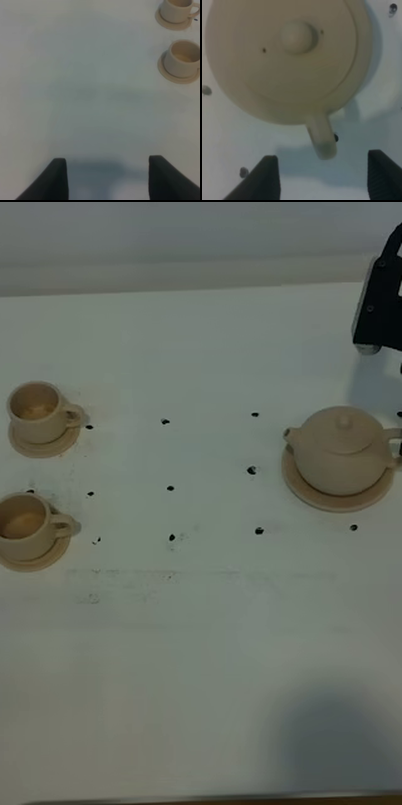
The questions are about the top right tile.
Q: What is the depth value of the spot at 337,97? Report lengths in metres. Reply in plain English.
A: The spot at 337,97 sits 0.126 meters from the camera.
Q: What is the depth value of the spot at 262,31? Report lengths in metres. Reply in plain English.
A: The spot at 262,31 sits 0.111 meters from the camera.
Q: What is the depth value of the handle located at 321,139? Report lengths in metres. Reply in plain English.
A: The handle located at 321,139 sits 0.130 meters from the camera.
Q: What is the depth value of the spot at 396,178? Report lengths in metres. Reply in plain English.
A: The spot at 396,178 sits 0.088 meters from the camera.
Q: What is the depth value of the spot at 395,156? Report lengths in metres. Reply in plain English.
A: The spot at 395,156 sits 0.196 meters from the camera.
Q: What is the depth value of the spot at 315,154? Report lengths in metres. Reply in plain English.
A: The spot at 315,154 sits 0.192 meters from the camera.
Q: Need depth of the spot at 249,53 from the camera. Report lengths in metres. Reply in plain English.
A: The camera sees the spot at 249,53 at a depth of 0.114 meters.
